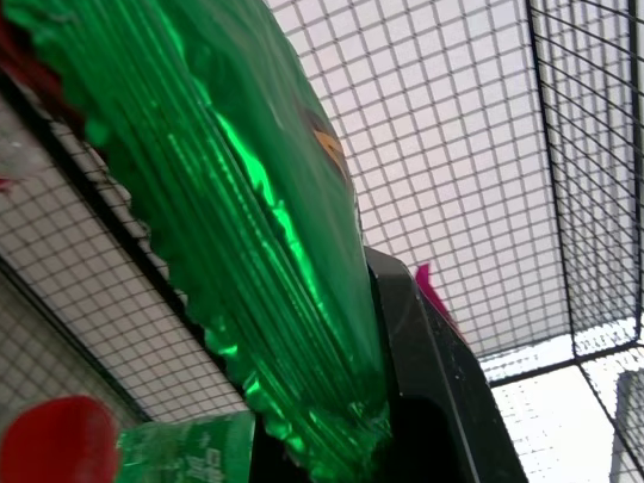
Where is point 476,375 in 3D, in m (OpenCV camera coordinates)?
(0.023, 0.020, 0.071)

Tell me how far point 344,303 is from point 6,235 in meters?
0.359

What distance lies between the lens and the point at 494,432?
6.3cm

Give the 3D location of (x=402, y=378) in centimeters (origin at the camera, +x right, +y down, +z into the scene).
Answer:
(1.1, 1.8, 6.2)

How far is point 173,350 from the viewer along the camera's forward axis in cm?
42.2

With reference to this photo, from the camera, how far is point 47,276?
35.7 cm

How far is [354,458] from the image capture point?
60 millimetres

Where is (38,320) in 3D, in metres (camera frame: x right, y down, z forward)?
(-0.205, 0.057, 0.336)

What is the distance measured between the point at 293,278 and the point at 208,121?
0.021 m

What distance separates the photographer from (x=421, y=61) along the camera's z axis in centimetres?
37.1

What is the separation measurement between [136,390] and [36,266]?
0.488 ft

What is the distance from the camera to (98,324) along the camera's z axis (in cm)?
38.8

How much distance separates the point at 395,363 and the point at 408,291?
0.045 feet

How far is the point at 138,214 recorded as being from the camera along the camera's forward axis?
0.183 ft

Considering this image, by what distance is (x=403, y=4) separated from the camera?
1.145 feet

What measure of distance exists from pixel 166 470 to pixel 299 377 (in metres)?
0.265

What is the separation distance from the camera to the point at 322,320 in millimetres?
58
